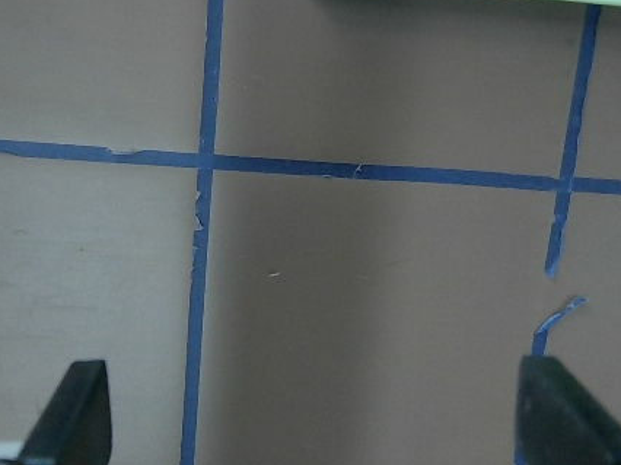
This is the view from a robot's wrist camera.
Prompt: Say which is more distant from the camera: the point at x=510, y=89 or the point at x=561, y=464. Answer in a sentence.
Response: The point at x=510, y=89 is the farther one.

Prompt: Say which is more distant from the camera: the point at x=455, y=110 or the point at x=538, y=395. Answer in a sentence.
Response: The point at x=455, y=110 is the farther one.

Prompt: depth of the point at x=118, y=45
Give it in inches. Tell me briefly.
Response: 16.2 inches.

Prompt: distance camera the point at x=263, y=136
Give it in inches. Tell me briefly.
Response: 17.1 inches, roughly.

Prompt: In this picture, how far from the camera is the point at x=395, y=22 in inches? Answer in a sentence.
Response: It's roughly 16.8 inches from the lens.

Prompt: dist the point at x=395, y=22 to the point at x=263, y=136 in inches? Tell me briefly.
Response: Best guess: 4.3 inches.

